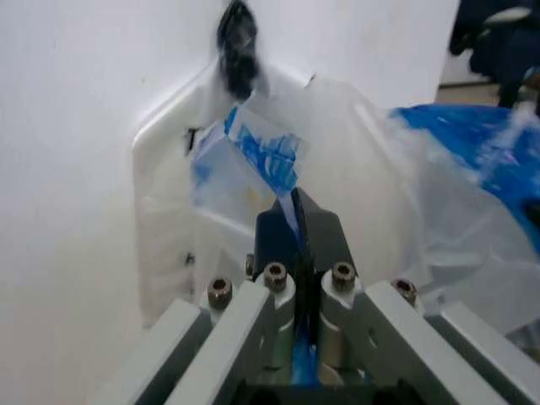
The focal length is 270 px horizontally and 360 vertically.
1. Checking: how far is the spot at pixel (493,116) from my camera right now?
18.6 cm
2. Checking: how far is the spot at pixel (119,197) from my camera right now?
38.0 cm
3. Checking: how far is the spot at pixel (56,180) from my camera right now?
34.0 cm
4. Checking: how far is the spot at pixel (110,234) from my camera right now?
39.1 cm
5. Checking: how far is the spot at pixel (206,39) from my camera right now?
36.6 cm
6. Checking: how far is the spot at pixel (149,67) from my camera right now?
34.7 cm
